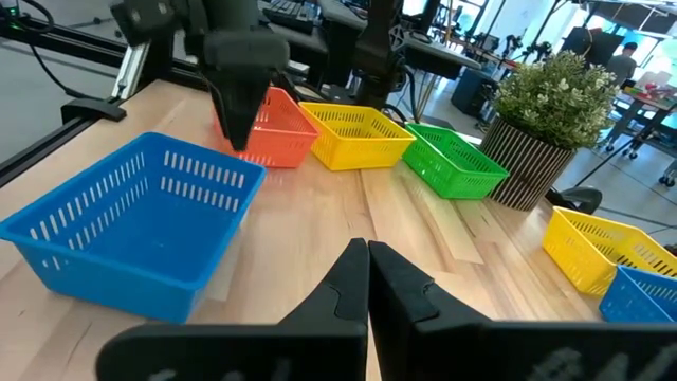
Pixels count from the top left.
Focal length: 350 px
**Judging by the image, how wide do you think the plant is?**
5.8 inches

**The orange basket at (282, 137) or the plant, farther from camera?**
the plant

